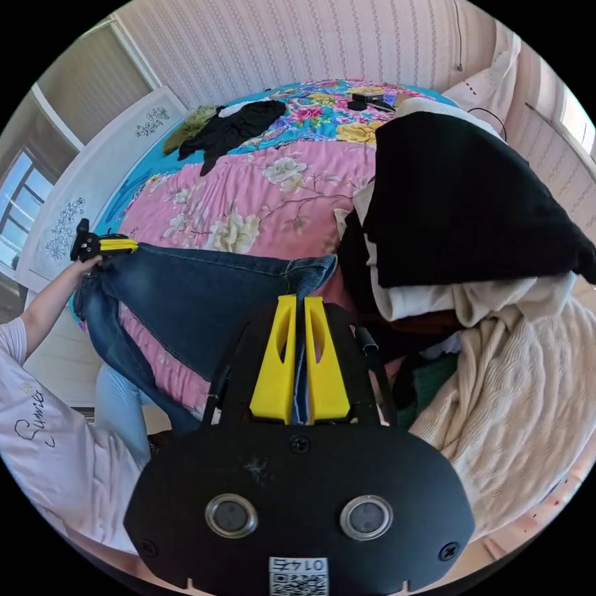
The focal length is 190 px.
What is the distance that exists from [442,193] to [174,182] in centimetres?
91.9

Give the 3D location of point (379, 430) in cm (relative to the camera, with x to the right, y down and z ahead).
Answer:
(2.4, 4.0, 4.6)

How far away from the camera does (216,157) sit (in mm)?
598

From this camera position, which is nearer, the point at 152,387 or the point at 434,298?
the point at 434,298

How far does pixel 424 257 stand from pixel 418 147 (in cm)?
11.6

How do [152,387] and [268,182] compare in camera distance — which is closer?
[152,387]

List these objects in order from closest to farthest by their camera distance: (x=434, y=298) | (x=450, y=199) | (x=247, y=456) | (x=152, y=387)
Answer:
1. (x=247, y=456)
2. (x=450, y=199)
3. (x=434, y=298)
4. (x=152, y=387)

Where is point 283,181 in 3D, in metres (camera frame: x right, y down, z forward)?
(-0.041, -0.315, 0.456)

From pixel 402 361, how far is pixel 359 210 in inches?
10.16

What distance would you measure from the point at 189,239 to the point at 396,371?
23.79 inches

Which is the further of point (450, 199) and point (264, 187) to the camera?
point (264, 187)

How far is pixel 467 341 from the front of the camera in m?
0.153

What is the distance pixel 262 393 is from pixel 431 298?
197mm

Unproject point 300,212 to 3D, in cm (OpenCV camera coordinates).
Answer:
(0.4, -19.8, 41.1)

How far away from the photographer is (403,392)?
8.76 inches

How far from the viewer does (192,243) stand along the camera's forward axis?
48.0cm

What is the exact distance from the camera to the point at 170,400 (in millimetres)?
343

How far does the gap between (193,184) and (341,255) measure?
641 millimetres

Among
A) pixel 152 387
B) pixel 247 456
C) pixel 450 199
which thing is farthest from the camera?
pixel 152 387

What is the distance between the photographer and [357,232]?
0.285 metres

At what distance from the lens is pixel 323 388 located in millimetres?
66

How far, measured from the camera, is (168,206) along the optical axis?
1.888ft

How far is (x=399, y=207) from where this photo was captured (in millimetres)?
163
